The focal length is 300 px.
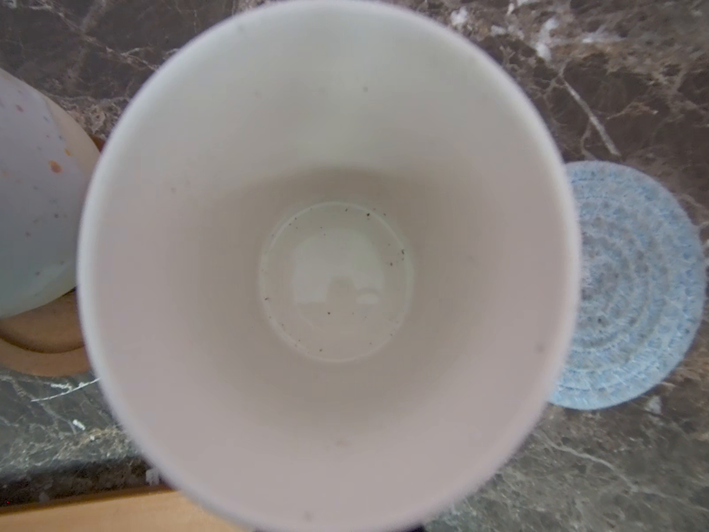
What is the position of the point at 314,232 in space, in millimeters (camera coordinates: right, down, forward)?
(-18, -14, 129)

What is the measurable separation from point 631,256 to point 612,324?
3.1 cm

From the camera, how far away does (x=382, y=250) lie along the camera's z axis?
5.12 inches

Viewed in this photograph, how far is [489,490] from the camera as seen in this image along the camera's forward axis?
5.95 inches

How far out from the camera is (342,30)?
0.06 meters

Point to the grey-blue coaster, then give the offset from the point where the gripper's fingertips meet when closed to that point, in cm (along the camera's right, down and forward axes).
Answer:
[633, 285], offset (13.6, -4.2, 5.3)

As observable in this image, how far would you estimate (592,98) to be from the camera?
0.503ft

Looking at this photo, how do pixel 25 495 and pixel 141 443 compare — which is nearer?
pixel 141 443

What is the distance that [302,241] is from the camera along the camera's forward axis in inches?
5.08

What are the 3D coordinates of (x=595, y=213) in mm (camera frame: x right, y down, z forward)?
(112, -23, 146)

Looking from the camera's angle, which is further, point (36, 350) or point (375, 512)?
point (36, 350)

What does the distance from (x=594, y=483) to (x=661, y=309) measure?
0.277 feet

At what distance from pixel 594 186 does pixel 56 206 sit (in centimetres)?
21.7

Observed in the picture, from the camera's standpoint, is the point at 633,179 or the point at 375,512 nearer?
the point at 375,512

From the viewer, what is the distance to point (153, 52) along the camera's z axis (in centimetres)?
14.4

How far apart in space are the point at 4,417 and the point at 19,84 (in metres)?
0.15

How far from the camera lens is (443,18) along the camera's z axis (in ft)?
0.49

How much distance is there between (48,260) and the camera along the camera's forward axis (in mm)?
96
